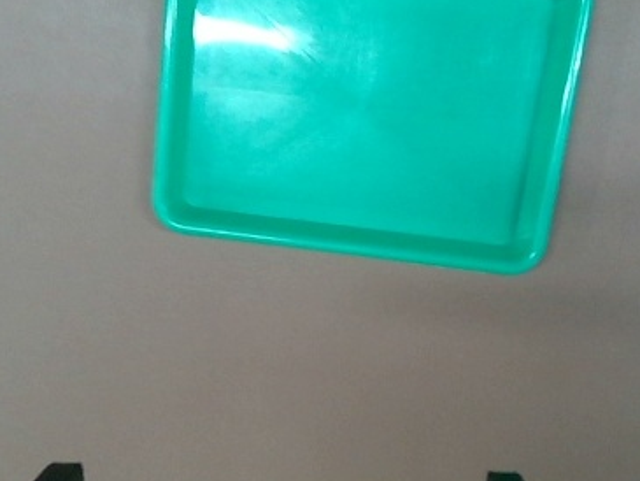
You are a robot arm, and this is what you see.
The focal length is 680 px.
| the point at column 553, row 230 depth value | 59 centimeters |
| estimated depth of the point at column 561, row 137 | 55 centimeters |
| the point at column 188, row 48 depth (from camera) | 57 centimeters |
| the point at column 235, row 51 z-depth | 57 centimeters |
